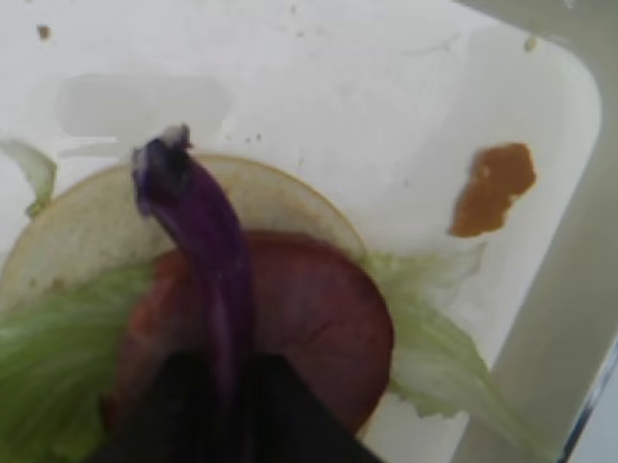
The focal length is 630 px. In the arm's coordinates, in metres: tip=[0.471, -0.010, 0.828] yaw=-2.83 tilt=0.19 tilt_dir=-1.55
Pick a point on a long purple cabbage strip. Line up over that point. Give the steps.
Long purple cabbage strip: pixel (177, 191)
Where the gripper would land: (228, 401)
Error right in the image ≈ -0.009 m
Error up in the image ≈ 0.041 m
Image right, in the arm's axes = (cos(yaw), sin(yaw)) = (cos(-2.83), sin(-2.83)) = (-0.952, -0.307)
Image up, in the arm's axes = (-sin(yaw), cos(yaw)) = (0.307, -0.952)
Move = error right × image right + error up × image up = -0.009 × (-0.952, -0.307) + 0.041 × (0.307, -0.952) = (0.021, -0.036) m
Target = tip + move = (0.471, -0.010) + (0.021, -0.036) = (0.492, -0.046) m
Distance to move = √(0.021² + (-0.036)²) = 0.042 m
Lined up already (within 0.02 m)? 0.042 ≥ 0.02, so no
